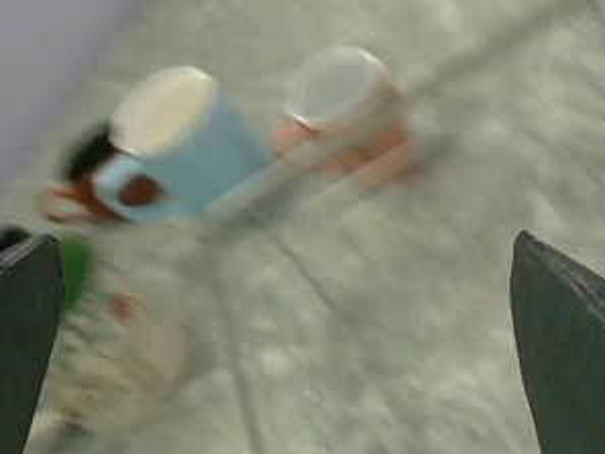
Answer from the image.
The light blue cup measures 0.118 m across.
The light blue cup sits 0.563 m from the camera.
